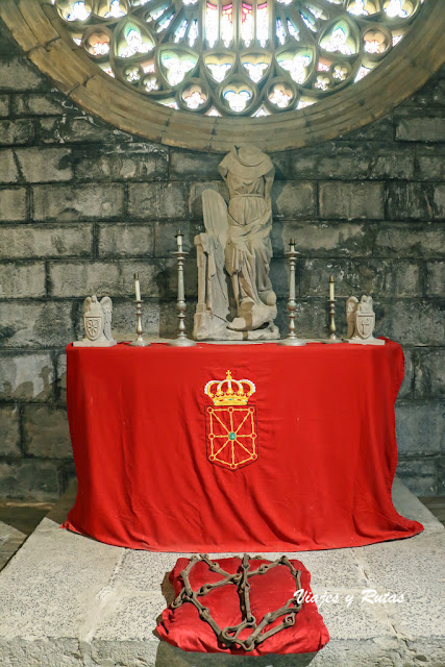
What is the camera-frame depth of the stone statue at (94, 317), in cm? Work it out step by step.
Edge pixels: (94, 294), (94, 346)
Actual size parallel to the image plane ≈ 29.8 cm
Apparent size = 346 - 294 = 52 px
Focal length ≈ 580 px
Depth = focal length · actual size / apparent size = 580 · 29.8 / 52 = 332.4 cm
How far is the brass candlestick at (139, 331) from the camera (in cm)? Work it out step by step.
Edge pixels: (141, 300), (136, 346)
Actual size parallel to the image plane ≈ 27.2 cm
Apparent size = √((141 - 136)² + (346 - 300)²) = 46 px
Depth = focal length · actual size / apparent size = 580 · 27.2 / 46 = 343.0 cm
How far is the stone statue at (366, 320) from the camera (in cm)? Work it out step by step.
Edge pixels: (364, 294), (364, 344)
Actual size parallel to the image plane ≈ 28.6 cm
Apparent size = 344 - 294 = 50 px
Depth = focal length · actual size / apparent size = 580 · 28.6 / 50 = 331.8 cm
